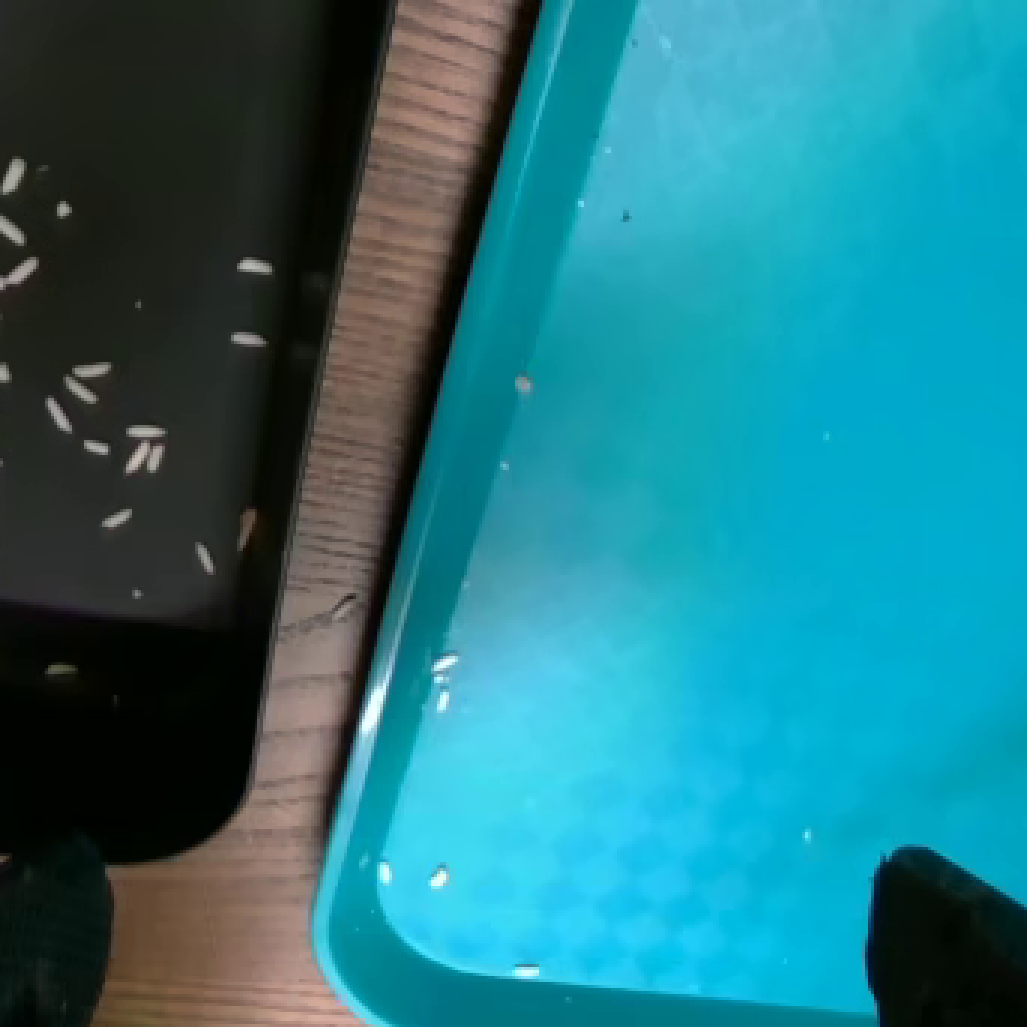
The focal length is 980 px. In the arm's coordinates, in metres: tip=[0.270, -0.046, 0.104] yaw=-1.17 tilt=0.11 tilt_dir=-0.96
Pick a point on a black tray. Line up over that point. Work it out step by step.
Black tray: at (181, 109)
Going straight down, the gripper lands at: (433, 497)
Error right in the image ≈ -0.041 m
Error up in the image ≈ 0.068 m
Image right, in the arm's axes = (cos(yaw), sin(yaw)) = (cos(-1.17), sin(-1.17)) = (0.390, -0.921)
Image up, in the arm's axes = (-sin(yaw), cos(yaw)) = (0.921, 0.390)
Move = error right · image right + error up · image up = -0.041 · (0.390, -0.921) + 0.068 · (0.921, 0.390) = (0.047, 0.064) m
Goal = tip + move = (0.270, -0.046) + (0.047, 0.064) = (0.317, 0.018) m
Distance to move = √(0.047² + 0.064²) = 0.079 m
Lined up to begin with (within 0.02 m)? 0.079 ≥ 0.02, so no
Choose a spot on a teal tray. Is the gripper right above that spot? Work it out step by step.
Teal tray: at (893, 570)
Going straight down, the gripper lands at: (433, 497)
Error right in the image ≈ 0.104 m
Error up in the image ≈ -0.024 m
Image right, in the arm's axes = (cos(yaw), sin(yaw)) = (cos(-1.17), sin(-1.17)) = (0.390, -0.921)
Image up, in the arm's axes = (-sin(yaw), cos(yaw)) = (0.921, 0.390)
Move = error right · image right + error up · image up = 0.104 · (0.390, -0.921) + (-0.024) · (0.921, 0.390) = (0.018, -0.105) m
Goal = tip + move = (0.270, -0.046) + (0.018, -0.105) = (0.288, -0.151) m
Distance to move = √(0.018² + (-0.105)²) = 0.107 m
Lined up (within 0.02 m)? 0.107 ≥ 0.02, so no
